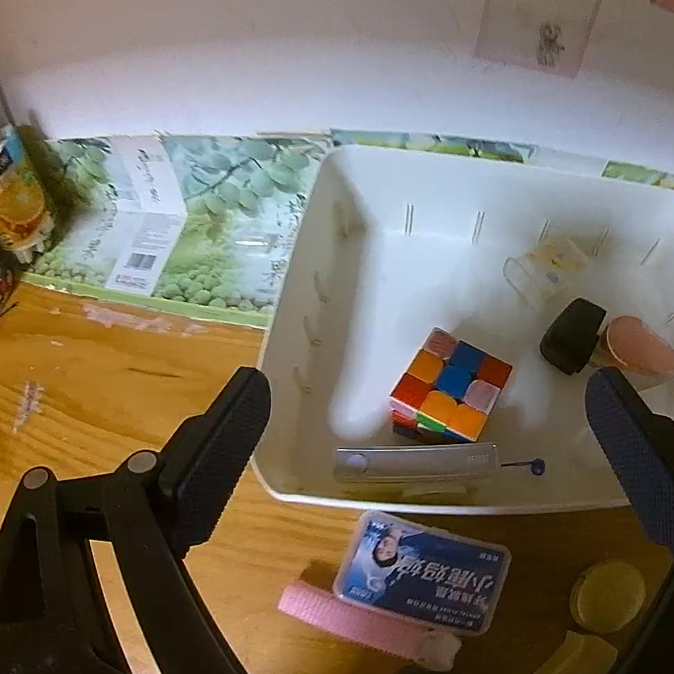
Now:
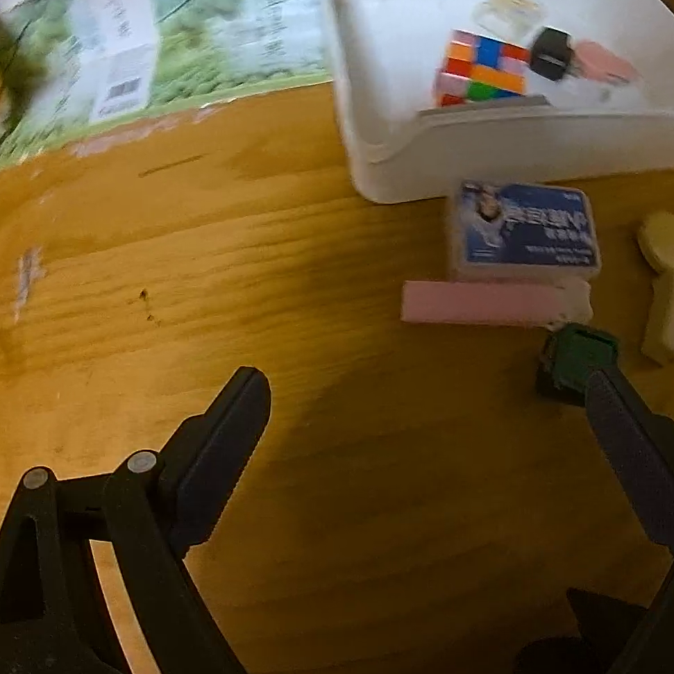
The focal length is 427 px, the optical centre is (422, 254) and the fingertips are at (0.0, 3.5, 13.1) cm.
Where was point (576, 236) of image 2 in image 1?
[470, 599]
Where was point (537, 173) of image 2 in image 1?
[472, 515]
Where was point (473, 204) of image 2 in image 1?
[371, 543]
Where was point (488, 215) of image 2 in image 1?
[381, 559]
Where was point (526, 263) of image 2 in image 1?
[399, 613]
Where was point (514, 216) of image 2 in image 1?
[408, 567]
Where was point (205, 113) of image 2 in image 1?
[193, 328]
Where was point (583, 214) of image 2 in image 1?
[492, 578]
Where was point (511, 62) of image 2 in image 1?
[482, 389]
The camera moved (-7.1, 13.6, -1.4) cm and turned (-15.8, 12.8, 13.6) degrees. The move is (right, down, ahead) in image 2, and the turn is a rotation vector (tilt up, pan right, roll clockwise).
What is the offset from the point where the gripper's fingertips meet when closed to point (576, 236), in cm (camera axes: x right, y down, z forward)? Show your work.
Same point in image 1: (470, 599)
Lens distortion: too large to triangulate
Depth ~ 23.7 cm
Right of the camera ~ 8.9 cm
Down from the camera ~ -1.1 cm
Offset = (right, down, depth) - fingertips = (8.9, -1.1, 23.7) - (0.0, 3.5, 13.1) = (8.9, -4.6, 10.6) cm
Between the fingers? no
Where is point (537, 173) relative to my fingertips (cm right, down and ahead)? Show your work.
Same point in image 1: (472, 515)
Lens distortion: too large to triangulate
Depth ~ 27.1 cm
Right of the camera ~ 7.6 cm
Down from the camera ~ -5.4 cm
Offset = (right, down, depth) - fingertips = (7.6, -5.4, 27.1) - (0.0, 3.5, 13.1) = (7.6, -8.9, 14.0) cm
Between the fingers? no
